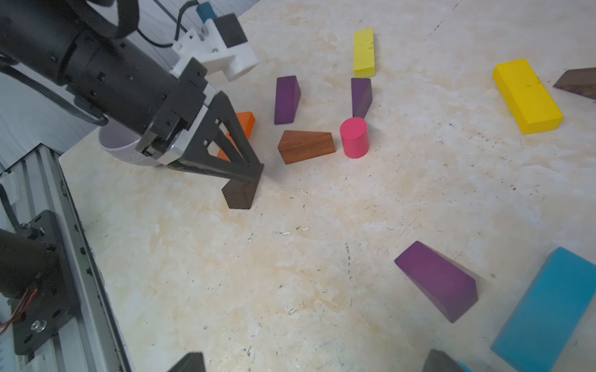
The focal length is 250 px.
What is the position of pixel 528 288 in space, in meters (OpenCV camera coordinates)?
(0.176, 0.073, 0.173)

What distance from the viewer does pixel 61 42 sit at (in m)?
0.187

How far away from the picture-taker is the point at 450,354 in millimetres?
167

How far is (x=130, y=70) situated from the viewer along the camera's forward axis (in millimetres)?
204

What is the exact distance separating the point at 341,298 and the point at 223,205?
180 mm

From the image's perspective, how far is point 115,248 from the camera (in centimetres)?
33.6

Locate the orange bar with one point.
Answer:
(248, 122)

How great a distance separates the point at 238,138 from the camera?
9.67 inches

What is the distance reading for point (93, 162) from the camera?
0.460 m

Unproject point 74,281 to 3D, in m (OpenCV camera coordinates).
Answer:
(-0.275, 0.112, 0.323)

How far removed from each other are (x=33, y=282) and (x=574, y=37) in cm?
69.0

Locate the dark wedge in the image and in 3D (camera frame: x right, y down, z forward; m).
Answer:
(238, 195), at (-0.067, 0.012, 0.293)

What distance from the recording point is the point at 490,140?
0.816ft

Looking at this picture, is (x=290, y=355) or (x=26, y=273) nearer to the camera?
(x=290, y=355)

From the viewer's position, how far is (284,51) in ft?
1.520

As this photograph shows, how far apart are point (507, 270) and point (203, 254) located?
0.292m

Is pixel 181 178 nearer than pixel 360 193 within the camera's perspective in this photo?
No

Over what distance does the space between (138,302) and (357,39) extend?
0.430m

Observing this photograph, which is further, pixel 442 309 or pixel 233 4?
pixel 233 4
